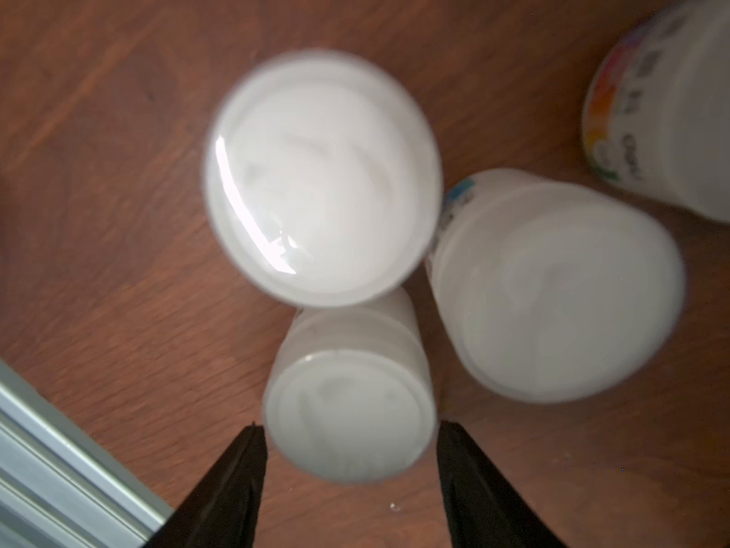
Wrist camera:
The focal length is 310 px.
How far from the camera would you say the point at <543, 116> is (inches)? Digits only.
2.6

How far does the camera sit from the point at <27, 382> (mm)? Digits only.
106

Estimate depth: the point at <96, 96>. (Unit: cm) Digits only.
6.9

